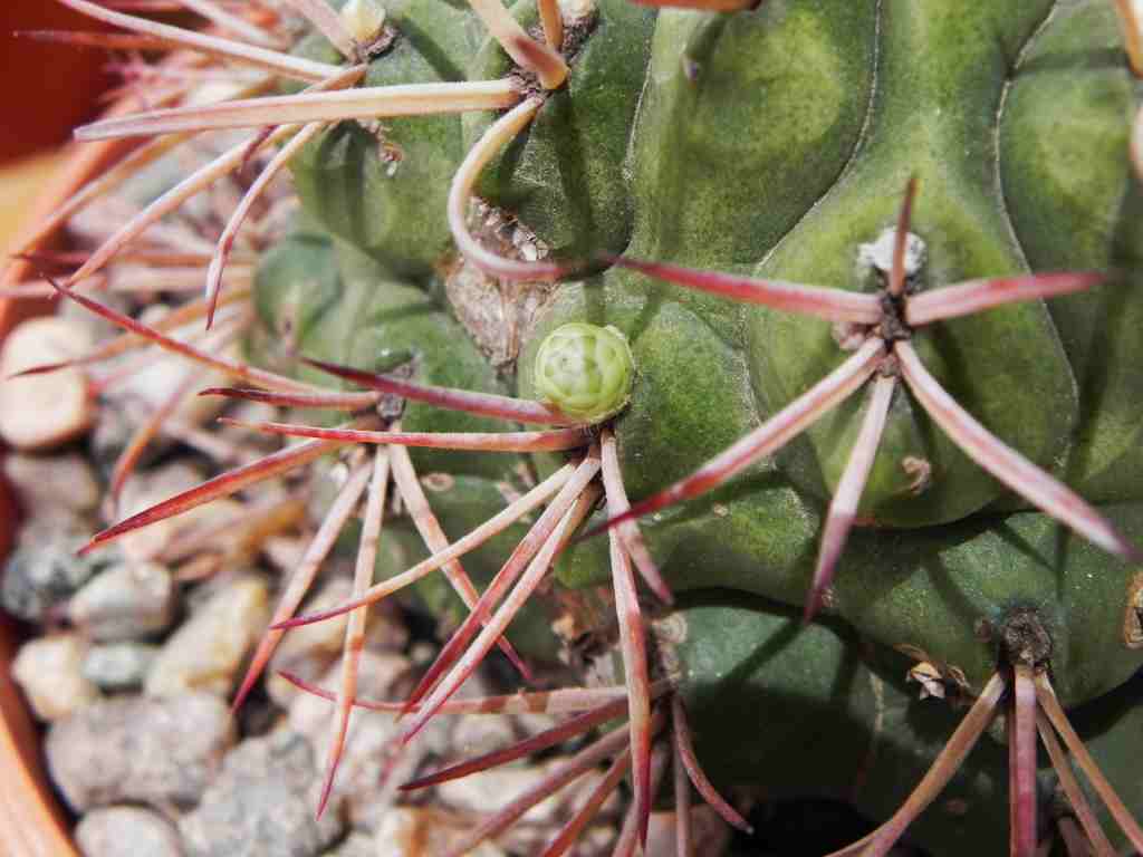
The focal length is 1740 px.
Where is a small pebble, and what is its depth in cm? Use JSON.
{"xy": [138, 751], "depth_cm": 14.0}
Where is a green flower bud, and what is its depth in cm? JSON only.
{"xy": [585, 371], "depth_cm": 10.1}
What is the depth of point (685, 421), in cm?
10.4
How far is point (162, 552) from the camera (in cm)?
15.3
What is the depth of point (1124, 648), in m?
0.10
